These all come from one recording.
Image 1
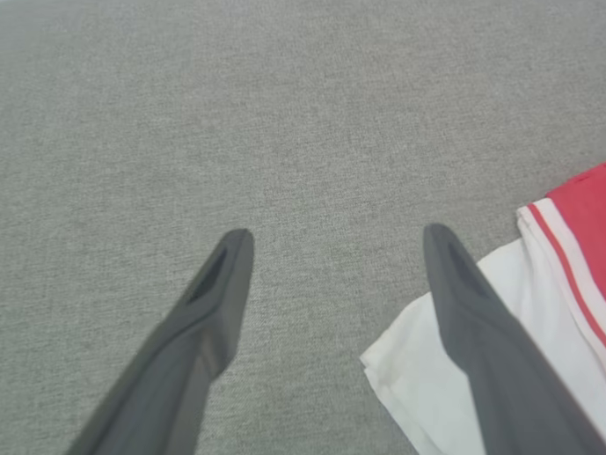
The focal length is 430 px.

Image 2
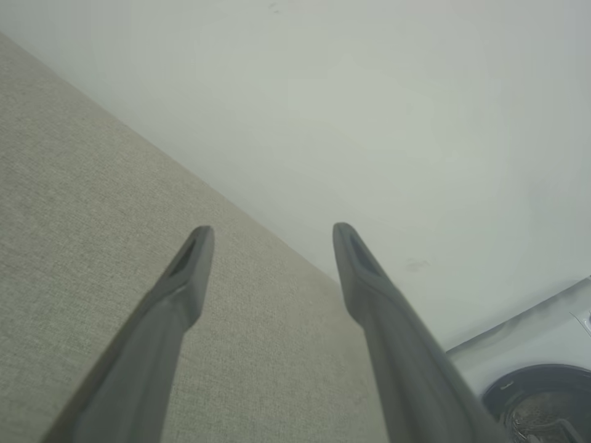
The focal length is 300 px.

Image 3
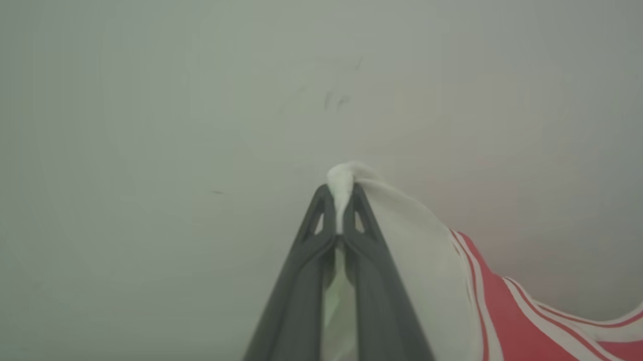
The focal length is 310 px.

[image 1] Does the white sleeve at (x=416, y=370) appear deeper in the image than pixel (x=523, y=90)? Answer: Nope
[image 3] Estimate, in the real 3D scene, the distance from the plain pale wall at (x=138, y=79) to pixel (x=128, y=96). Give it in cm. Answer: 2.0 cm
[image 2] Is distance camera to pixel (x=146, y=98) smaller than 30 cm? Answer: Nope
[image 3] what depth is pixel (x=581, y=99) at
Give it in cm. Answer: 26.1 cm
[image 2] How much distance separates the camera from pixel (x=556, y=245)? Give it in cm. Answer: 93.7 cm
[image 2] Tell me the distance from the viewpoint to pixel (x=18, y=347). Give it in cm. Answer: 15.9 cm
